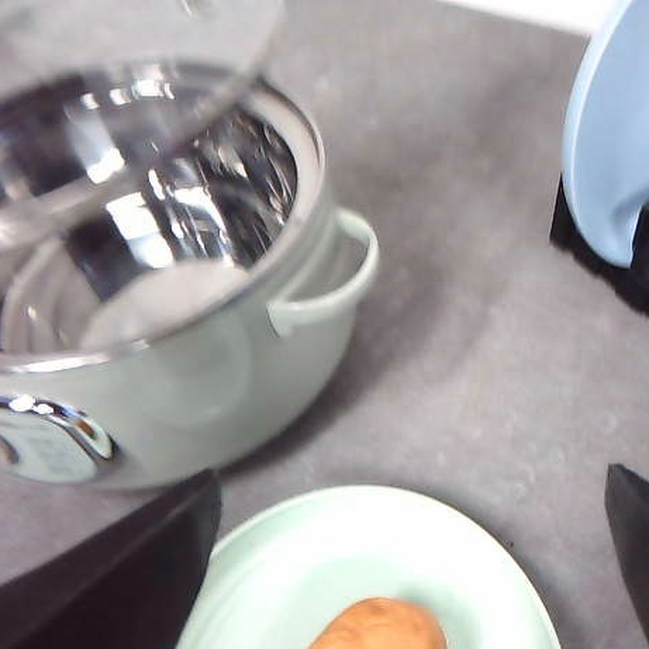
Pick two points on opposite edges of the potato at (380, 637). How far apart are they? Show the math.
True size: about 5.5 cm
Edge pixels: (318, 637), (444, 637)
Size in pixels = 444 - 318 = 126 px
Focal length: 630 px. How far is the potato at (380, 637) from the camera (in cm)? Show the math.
Distance from the camera = focal length * true size / size in pixels = 630 * 5.5 / 126 = 27.5 cm
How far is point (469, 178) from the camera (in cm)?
53.8
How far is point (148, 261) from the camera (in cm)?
45.0
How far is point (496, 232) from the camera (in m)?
0.50
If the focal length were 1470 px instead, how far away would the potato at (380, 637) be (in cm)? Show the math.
Distance from the camera = focal length * true size / size in pixels = 1470 * 5.5 / 126 = 64.2 cm
